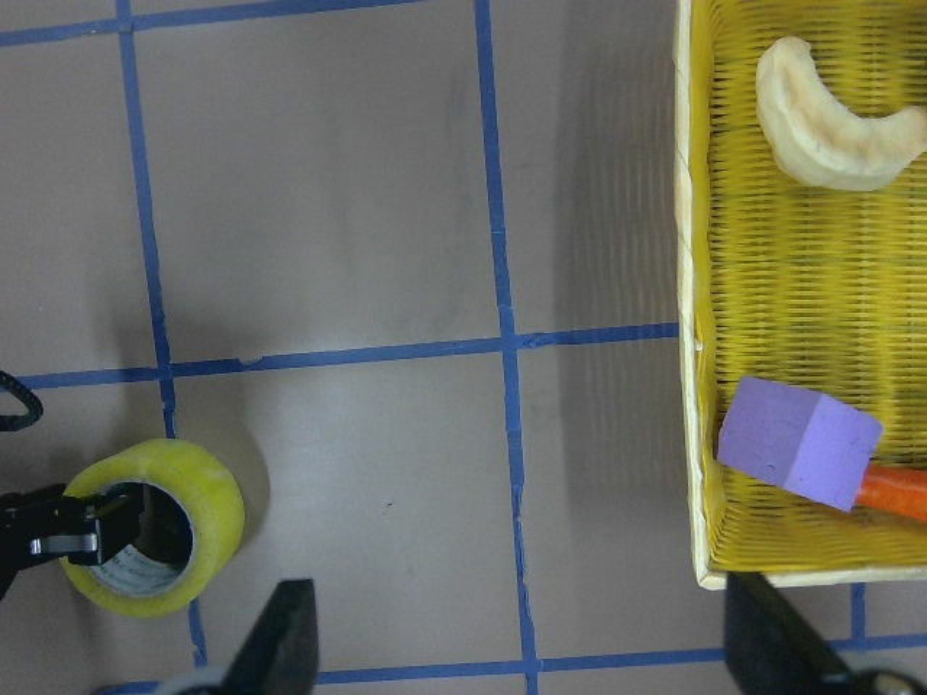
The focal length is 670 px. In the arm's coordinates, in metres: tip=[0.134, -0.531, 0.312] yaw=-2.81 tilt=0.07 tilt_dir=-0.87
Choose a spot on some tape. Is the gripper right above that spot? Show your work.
Tape: at (136, 585)
Going straight down, the gripper lands at: (499, 414)
Error right in the picture ~ -0.247 m
Error up in the picture ~ -0.107 m
Picture right, in the arm's axes = (cos(yaw), sin(yaw)) = (cos(-2.81), sin(-2.81)) = (-0.946, -0.326)
Picture up, in the arm's axes = (-sin(yaw), cos(yaw)) = (0.326, -0.946)
Move = error right * picture right + error up * picture up = -0.247 * (-0.946, -0.326) + (-0.107) * (0.326, -0.946) = (0.199, 0.182) m
Target = tip + move = (0.134, -0.531) + (0.199, 0.182) = (0.333, -0.349) m
Distance to move = sqrt(0.199**2 + 0.182**2) = 0.270 m
Lined up (within 0.02 m)? 0.270 >= 0.02, so no
